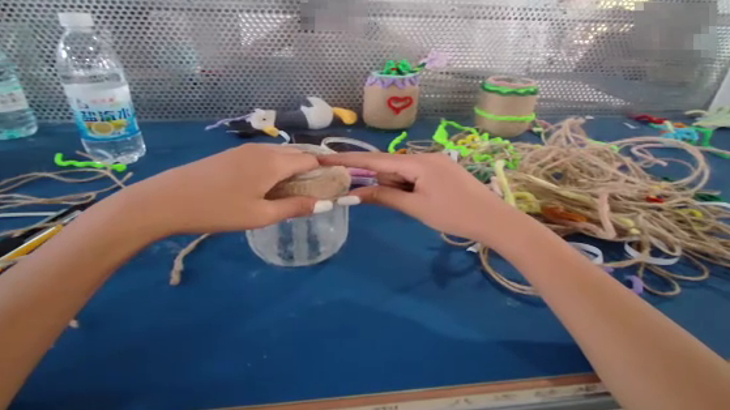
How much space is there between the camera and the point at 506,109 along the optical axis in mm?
659

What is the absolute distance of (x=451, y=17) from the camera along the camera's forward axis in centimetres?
98.6

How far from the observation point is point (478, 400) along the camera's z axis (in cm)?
27.4

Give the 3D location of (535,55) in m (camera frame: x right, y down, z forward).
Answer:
(0.460, -0.532, 1.039)

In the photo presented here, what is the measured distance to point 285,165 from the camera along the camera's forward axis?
26.2cm

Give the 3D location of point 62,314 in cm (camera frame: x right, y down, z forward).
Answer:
(-15.2, 7.0, 22.4)

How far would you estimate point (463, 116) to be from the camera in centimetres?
83.5

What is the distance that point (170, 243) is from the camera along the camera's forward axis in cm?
39.1

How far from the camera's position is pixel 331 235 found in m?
0.340

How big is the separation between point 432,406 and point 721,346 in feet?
0.679

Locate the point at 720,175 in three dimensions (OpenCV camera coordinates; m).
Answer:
(0.567, -0.065, 0.662)

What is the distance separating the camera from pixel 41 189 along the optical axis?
47.2 centimetres

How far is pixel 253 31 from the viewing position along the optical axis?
0.916 m
